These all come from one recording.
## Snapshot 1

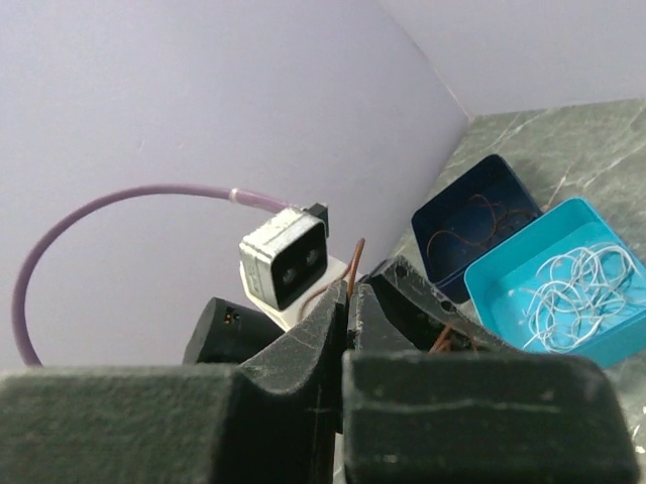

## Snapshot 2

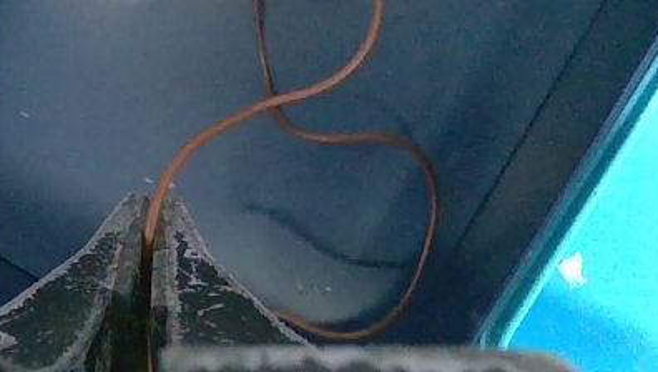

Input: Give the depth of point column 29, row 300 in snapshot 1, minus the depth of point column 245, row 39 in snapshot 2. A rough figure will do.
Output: 0.40 metres
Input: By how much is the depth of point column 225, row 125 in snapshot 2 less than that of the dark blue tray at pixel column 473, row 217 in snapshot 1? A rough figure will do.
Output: 0.49 metres
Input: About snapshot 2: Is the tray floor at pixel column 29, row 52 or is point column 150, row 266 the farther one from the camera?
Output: the tray floor at pixel column 29, row 52
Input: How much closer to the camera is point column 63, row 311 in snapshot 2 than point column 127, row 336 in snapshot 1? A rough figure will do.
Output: 0.60 metres
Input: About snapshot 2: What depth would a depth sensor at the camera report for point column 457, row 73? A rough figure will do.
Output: approx. 0.23 metres
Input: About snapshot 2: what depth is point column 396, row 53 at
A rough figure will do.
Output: approx. 0.22 metres
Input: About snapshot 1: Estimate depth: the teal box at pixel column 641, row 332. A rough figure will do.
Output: approx. 0.40 metres
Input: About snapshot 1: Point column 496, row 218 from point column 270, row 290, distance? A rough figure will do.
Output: approx. 0.53 metres
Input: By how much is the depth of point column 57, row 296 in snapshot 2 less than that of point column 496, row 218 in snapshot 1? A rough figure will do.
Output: 0.58 metres
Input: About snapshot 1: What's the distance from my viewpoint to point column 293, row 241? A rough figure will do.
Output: approx. 0.23 metres
